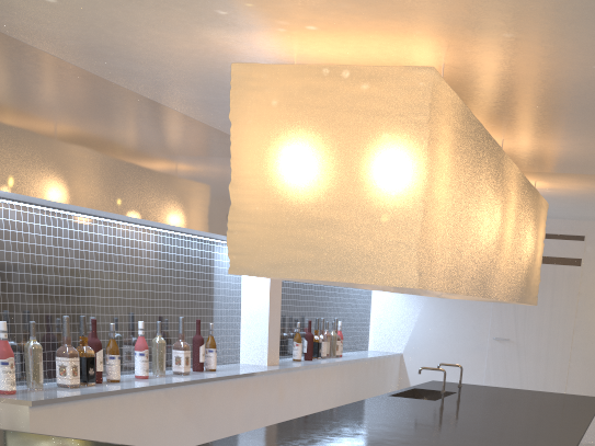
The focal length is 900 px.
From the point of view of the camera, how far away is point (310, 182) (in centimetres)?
212

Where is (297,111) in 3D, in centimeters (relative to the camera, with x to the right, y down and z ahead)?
(0, -21, 215)

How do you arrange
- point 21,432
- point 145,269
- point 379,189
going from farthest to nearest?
1. point 145,269
2. point 21,432
3. point 379,189

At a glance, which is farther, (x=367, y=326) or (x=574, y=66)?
(x=367, y=326)

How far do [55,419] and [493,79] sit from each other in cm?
135

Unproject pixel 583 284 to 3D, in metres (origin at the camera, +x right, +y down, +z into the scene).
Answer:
(1.62, 0.30, 5.35)

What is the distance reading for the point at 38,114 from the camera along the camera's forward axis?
8.41 feet

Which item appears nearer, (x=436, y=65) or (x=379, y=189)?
(x=379, y=189)

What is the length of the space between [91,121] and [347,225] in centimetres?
98

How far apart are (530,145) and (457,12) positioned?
4.45 feet

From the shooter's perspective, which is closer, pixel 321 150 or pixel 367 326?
pixel 321 150

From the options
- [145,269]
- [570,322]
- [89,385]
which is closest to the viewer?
[89,385]

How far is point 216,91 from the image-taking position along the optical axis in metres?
2.87

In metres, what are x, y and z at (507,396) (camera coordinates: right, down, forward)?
(0.89, 0.67, 3.86)

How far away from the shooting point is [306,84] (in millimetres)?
2142

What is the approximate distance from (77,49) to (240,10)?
24.9 inches

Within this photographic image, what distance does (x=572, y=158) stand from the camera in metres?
3.37

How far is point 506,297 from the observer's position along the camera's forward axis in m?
3.26

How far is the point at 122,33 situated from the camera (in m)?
2.35

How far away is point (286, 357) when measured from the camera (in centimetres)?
447

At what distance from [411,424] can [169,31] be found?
118 cm

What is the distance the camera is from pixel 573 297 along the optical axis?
536 centimetres

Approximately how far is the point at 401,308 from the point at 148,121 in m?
2.95
